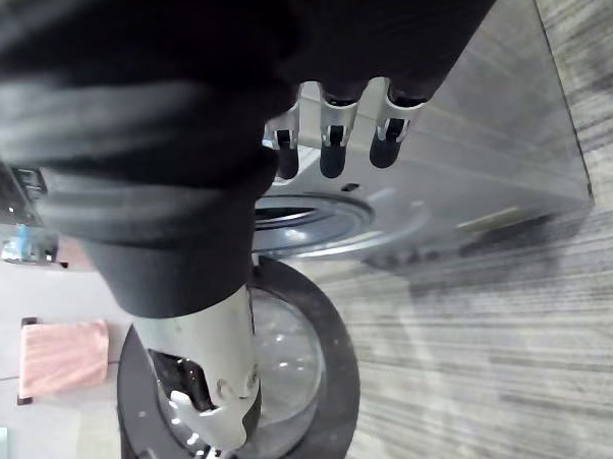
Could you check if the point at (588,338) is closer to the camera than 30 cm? no
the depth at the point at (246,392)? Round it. 8 cm
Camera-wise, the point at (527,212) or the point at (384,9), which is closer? the point at (384,9)
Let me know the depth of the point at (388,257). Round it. 87 cm
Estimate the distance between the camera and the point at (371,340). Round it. 92 cm
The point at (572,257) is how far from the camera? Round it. 54 cm
